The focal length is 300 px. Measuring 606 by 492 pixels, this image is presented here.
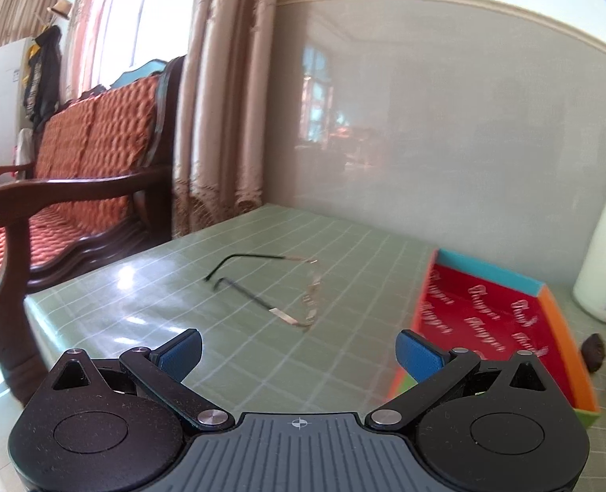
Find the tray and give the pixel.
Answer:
(561, 324)

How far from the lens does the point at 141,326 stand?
23.6cm

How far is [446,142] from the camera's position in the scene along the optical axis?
50.0 cm

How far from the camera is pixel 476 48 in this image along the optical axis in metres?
0.406

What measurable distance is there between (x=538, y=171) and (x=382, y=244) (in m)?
0.353

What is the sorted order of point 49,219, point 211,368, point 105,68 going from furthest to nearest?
point 105,68
point 49,219
point 211,368

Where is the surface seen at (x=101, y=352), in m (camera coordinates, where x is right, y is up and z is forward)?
(-0.169, -0.087, 0.195)

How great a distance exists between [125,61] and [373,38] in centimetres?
120.5

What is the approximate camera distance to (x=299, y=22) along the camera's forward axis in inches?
21.92

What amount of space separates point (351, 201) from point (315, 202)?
0.087 meters

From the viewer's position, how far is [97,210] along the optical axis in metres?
0.765

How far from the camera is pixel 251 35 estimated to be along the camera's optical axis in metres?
0.534

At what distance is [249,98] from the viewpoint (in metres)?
0.586

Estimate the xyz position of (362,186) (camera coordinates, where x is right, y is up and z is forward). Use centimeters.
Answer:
(12.6, 12.5, 61.0)

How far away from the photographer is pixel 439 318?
11.93 inches

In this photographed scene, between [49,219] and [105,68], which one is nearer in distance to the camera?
[49,219]

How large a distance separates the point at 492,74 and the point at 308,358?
58.5 centimetres

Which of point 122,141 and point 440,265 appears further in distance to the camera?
point 122,141
